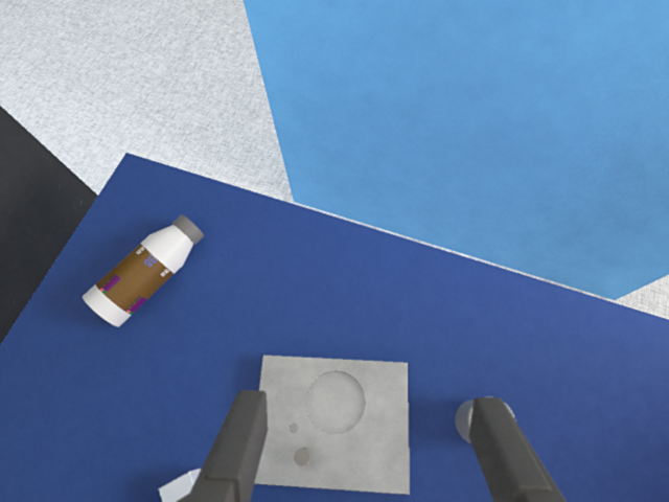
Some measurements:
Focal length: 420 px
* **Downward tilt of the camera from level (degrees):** 67
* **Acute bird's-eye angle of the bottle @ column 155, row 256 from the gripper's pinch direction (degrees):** 51
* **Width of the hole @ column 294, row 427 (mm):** 8
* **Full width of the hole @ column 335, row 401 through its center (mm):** 50
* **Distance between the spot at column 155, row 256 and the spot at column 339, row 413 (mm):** 217
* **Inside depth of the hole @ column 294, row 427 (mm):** 3
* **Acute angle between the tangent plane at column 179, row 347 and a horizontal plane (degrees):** 0
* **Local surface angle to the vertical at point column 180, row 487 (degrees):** 90
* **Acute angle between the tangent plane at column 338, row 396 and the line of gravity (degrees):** 90
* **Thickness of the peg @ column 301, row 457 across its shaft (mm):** 12
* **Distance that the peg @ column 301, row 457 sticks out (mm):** 18
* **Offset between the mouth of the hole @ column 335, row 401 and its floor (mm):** 4
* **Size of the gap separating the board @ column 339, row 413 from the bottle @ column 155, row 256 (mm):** 121
